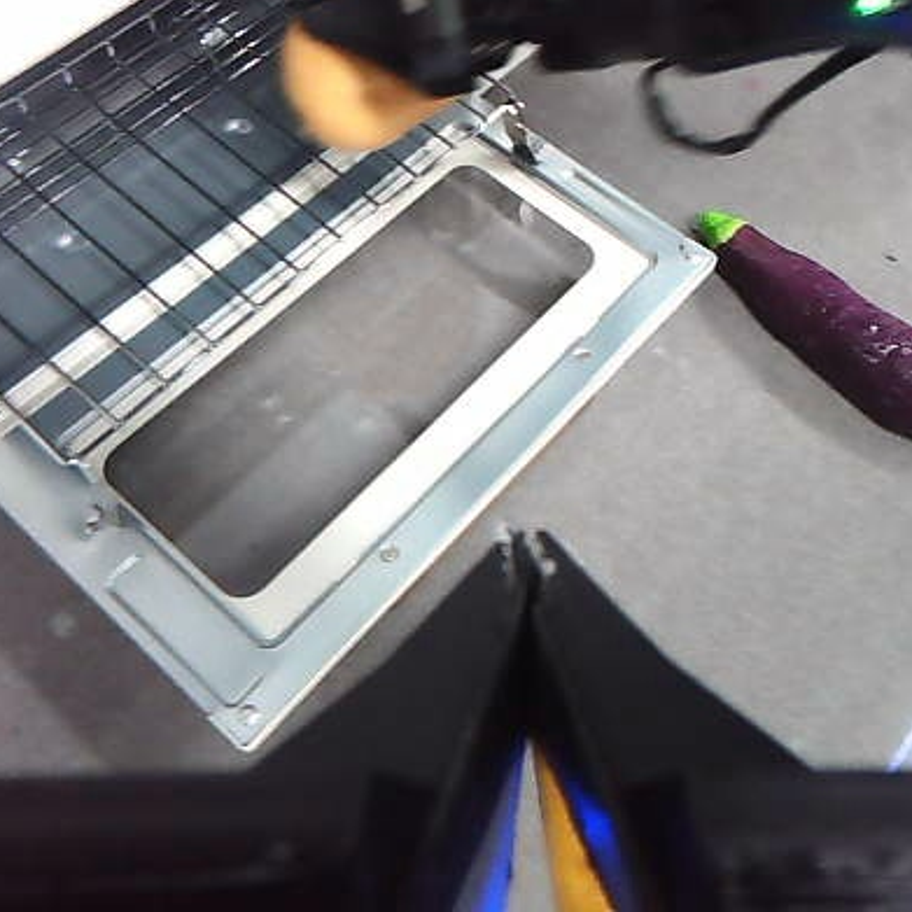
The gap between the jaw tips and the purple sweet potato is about 0.399 meters.
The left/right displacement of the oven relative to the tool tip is 0.177 meters to the left.
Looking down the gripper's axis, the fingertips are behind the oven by 0.323 meters.
